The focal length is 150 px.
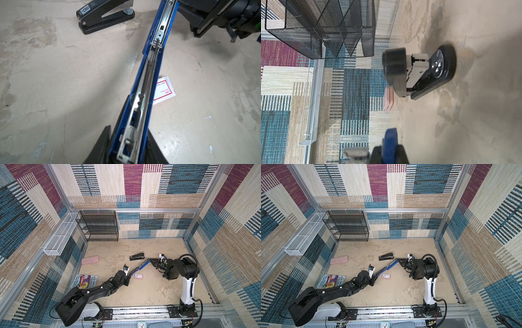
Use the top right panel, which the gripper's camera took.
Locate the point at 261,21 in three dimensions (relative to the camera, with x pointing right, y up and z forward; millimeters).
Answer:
(-596, 260, 658)

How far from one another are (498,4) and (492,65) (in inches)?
1.43

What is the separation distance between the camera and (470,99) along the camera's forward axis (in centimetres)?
12.7

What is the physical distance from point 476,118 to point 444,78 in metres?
0.048

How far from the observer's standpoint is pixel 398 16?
48.3 centimetres

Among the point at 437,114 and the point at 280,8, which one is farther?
the point at 280,8

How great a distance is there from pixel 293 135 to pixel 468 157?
2.788 feet

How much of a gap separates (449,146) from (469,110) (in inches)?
2.09

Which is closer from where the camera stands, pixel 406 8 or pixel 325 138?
pixel 406 8

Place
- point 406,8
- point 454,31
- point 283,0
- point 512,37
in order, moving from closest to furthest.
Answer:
1. point 512,37
2. point 454,31
3. point 406,8
4. point 283,0

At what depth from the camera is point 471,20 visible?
0.398ft

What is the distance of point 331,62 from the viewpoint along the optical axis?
82.3cm

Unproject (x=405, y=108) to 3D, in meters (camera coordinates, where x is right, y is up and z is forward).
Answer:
(0.034, -0.058, 0.385)

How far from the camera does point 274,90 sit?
0.766m

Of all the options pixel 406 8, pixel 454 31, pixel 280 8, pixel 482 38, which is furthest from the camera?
pixel 280 8

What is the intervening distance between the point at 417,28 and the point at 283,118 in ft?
2.641

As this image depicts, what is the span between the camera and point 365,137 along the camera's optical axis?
2.630ft

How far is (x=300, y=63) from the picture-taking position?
0.798 metres

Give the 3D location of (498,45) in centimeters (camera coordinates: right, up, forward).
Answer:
(6.8, 2.2, 9.7)

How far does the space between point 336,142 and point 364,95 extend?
0.847ft

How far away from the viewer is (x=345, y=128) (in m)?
0.795

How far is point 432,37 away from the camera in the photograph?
205mm

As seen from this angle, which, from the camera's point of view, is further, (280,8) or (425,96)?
(280,8)
